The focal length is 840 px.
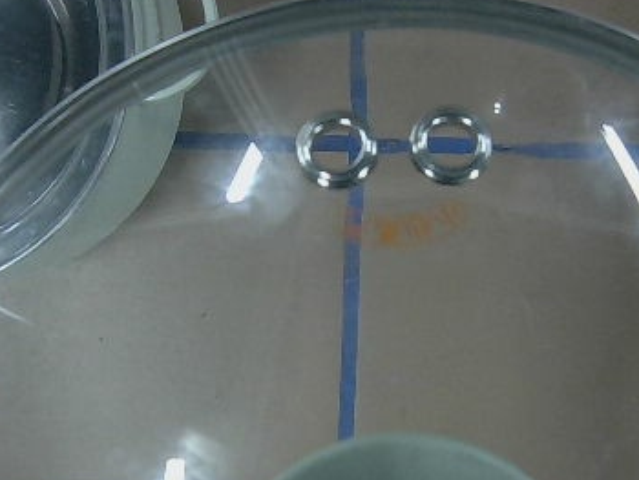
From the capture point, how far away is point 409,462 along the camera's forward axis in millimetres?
145

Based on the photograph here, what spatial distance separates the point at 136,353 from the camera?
537 millimetres

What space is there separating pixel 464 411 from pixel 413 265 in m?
0.10

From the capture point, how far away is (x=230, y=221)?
52.5 cm

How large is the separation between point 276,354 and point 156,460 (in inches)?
4.18

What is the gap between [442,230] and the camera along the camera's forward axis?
0.52 metres

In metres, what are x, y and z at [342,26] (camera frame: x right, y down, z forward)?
(0.005, -0.049, 0.198)

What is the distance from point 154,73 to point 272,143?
32.2 centimetres

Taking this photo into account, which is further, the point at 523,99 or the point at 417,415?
the point at 417,415

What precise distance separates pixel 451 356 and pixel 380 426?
64 millimetres

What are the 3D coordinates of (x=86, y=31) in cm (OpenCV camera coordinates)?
(-12.1, -10.8, 45.0)

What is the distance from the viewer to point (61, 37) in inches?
18.50

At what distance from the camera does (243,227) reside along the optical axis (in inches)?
20.69

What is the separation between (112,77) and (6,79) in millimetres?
307

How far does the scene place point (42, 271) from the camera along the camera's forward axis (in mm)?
530

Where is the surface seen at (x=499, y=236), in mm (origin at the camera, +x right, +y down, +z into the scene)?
(111, -2, 520)

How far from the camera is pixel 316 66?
51.2cm

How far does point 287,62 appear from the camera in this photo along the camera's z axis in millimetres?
509

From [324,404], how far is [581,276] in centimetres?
18.1

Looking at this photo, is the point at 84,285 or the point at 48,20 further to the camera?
the point at 84,285
